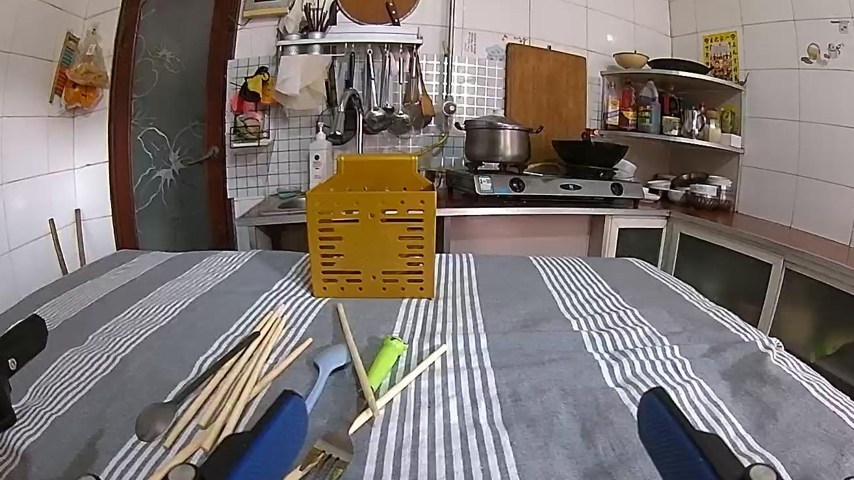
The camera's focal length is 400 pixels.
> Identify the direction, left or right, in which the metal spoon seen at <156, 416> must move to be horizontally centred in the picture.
right
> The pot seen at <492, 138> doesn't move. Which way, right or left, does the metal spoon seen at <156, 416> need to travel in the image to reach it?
right
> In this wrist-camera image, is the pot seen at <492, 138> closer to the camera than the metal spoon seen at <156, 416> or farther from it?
farther
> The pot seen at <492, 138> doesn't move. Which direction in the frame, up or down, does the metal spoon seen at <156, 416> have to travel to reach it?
up
